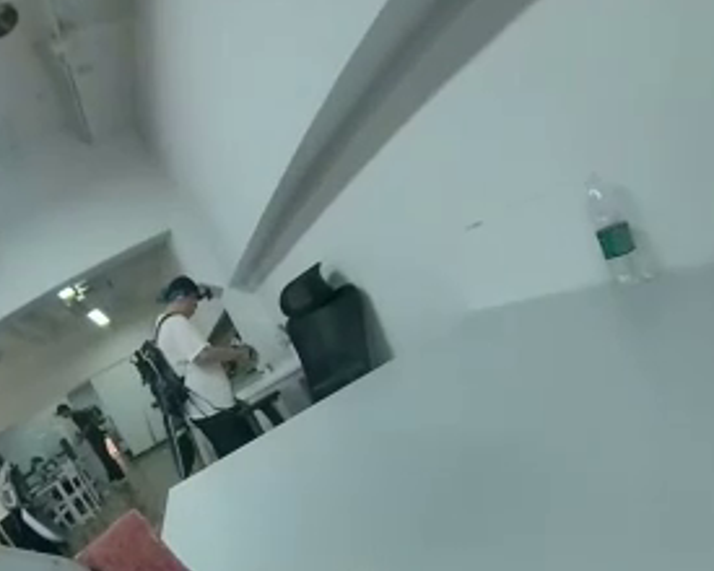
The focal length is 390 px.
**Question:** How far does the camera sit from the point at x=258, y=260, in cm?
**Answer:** 259.6 cm

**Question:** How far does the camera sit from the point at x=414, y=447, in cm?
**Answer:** 44.7 cm

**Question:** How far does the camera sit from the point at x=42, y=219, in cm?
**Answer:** 259.3 cm

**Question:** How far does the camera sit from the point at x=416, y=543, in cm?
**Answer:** 26.1 cm

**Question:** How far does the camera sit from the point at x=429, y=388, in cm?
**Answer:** 65.5 cm

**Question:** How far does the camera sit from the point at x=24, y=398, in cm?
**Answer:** 345.6 cm

